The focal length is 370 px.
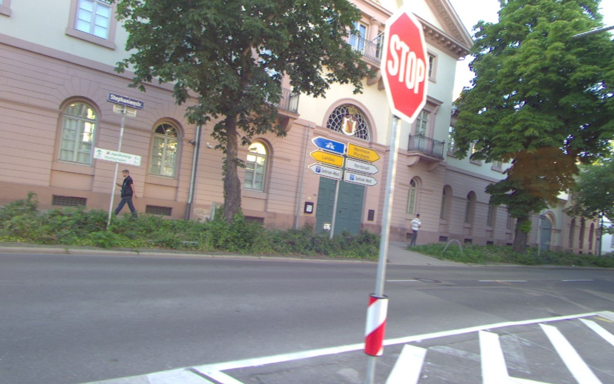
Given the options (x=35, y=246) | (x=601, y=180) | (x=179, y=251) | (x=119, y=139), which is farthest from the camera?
(x=601, y=180)

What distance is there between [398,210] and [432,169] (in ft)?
12.1

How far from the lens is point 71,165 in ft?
47.3

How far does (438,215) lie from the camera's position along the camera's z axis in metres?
24.7

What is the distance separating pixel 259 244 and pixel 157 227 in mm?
3121

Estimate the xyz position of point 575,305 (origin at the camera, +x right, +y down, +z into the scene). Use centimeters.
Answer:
(676, 275, 878)

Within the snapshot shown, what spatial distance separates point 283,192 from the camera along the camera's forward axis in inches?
720

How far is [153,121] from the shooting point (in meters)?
15.6

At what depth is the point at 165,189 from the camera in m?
16.2

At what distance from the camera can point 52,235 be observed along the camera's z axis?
9239 mm

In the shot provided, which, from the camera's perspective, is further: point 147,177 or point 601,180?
point 601,180

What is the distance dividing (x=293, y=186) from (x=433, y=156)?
9790mm

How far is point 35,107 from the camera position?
44.5ft

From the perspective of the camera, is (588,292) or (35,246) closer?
(35,246)

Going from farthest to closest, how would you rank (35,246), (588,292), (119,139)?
1. (119,139)
2. (588,292)
3. (35,246)

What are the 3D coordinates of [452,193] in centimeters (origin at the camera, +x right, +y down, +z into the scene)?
(1065, 12, 2649)

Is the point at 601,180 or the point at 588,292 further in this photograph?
the point at 601,180

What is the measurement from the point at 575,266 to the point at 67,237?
91.1 ft

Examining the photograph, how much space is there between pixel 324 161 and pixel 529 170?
13314 millimetres

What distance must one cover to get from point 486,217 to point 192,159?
76.1ft

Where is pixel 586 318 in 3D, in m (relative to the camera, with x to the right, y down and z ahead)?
(5.84, 2.55, 7.29)

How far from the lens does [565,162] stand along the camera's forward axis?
19.7 meters

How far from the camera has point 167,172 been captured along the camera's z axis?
16.4m
